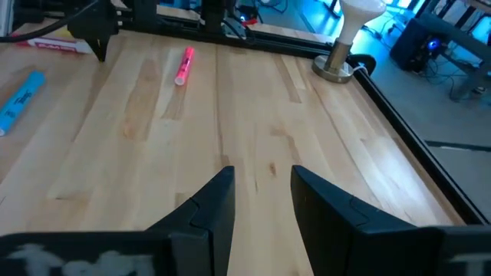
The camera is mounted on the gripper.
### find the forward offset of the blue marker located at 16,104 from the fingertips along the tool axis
Roughly 211 mm ahead of the tips.

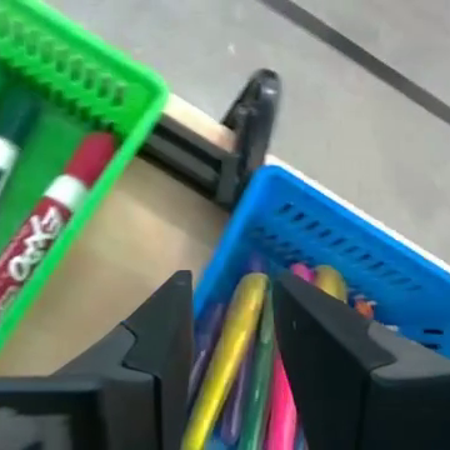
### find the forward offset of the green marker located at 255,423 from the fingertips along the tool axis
Roughly 34 mm ahead of the tips.

